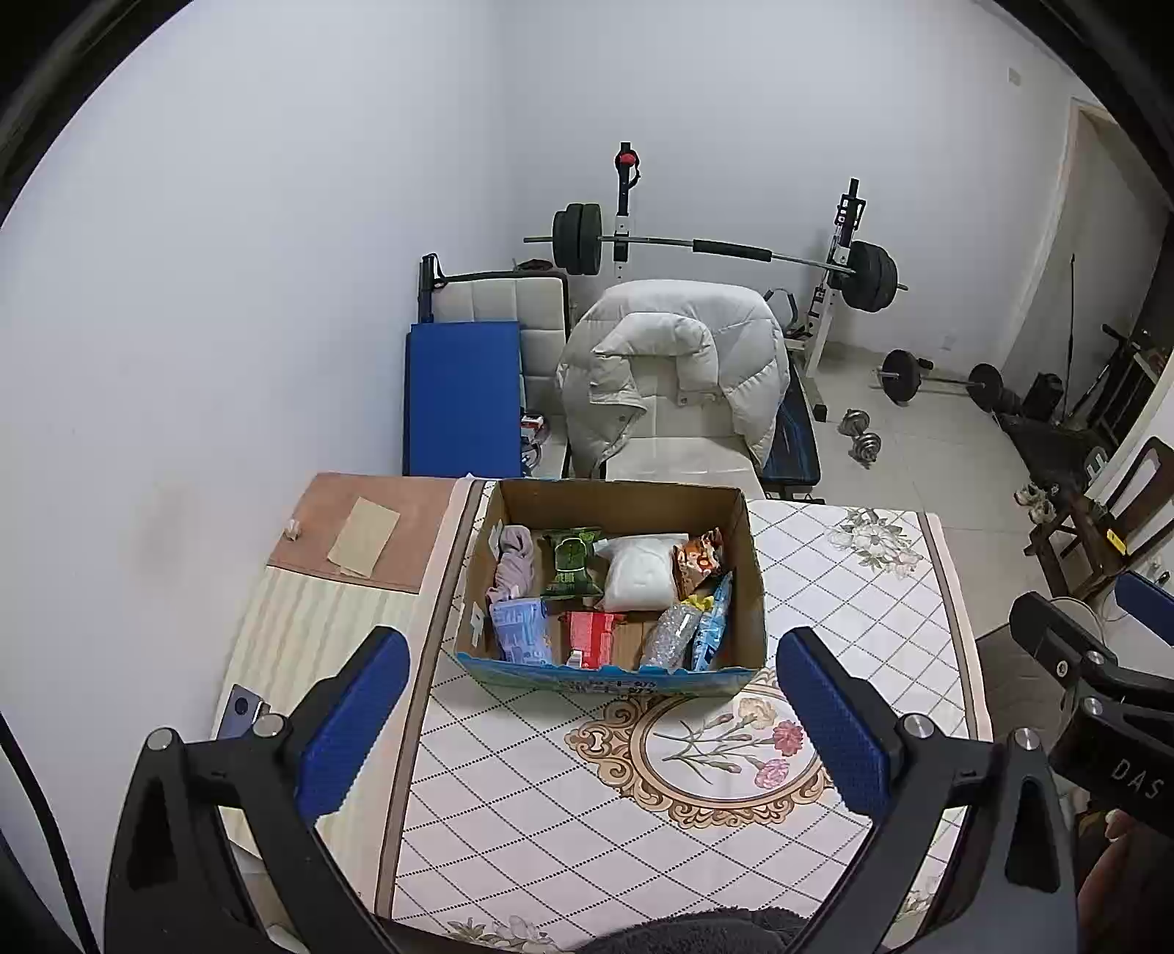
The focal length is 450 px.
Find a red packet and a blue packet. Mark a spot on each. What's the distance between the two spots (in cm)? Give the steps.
Red packet: pixel (594, 637), depth ≈ 51.1 cm
Blue packet: pixel (523, 629), depth ≈ 49.2 cm
Difference across the image ≈ 8.2 cm
Depth difference = 51.1 − 49.2 = 1.9 cm
Straight-line distance = √(difference across the image² + depth difference²) = √(8.2² + 1.9²) = 8.4 cm
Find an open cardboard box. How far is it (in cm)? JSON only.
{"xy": [613, 672], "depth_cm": 41.6}
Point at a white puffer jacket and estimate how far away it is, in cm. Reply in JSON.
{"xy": [750, 355], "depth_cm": 98.9}
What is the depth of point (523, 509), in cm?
61.7
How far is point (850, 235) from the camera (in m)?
1.428
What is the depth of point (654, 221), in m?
1.744
